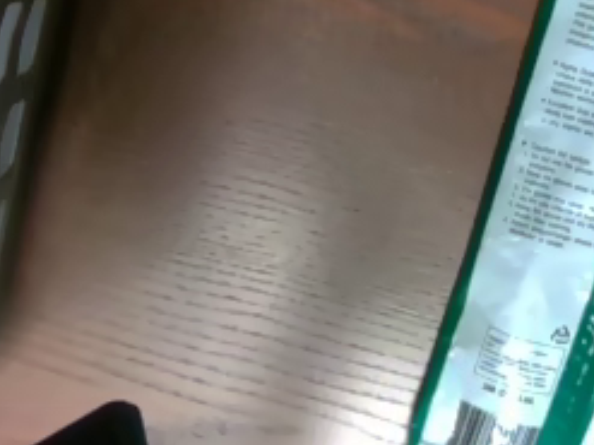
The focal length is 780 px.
how far away is the surface at 434,85 from the camera in this shot
In inches, please. Round it.
Approx. 12 inches
camera to the surface at 544,328 distance pls
In inches, please. Round it.
Approx. 12 inches
how far away is the surface at 239,354 from the camera in this shot
In inches, please. Round it.
Approx. 14 inches
In this picture, how far from the camera is the surface at 205,135 (inches)? Round it.
Approx. 13 inches
The surface at 347,335 — depth (inches)? Round it.
Approx. 14 inches
